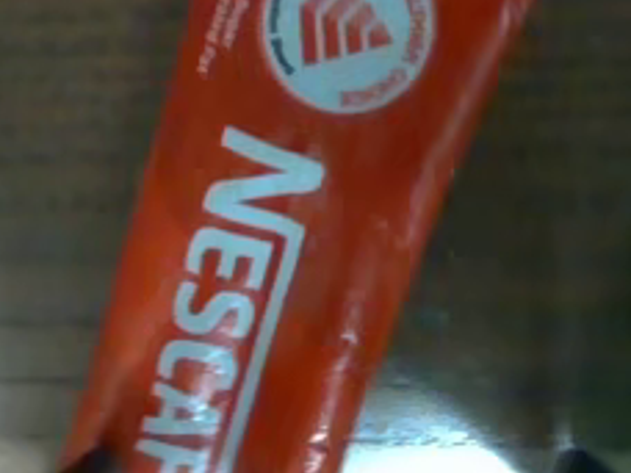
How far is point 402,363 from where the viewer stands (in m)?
0.098

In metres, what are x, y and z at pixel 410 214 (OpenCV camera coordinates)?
(0.009, -0.002, 0.084)

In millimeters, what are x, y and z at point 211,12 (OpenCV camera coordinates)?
(-10, -21, 84)

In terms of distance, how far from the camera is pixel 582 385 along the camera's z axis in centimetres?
9.8

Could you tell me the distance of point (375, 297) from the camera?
0.086 meters

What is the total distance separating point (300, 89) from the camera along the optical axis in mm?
82

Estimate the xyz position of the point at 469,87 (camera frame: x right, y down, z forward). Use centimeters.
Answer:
(1.5, -1.4, 8.4)

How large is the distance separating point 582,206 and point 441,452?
32 mm

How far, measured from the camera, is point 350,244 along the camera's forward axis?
0.084 meters

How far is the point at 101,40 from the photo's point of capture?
0.088 metres

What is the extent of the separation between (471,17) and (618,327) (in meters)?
0.037

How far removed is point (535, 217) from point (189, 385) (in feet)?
0.126

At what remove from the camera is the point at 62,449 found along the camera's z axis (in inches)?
4.07

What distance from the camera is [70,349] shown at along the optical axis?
0.326ft

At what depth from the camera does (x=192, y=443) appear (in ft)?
0.290
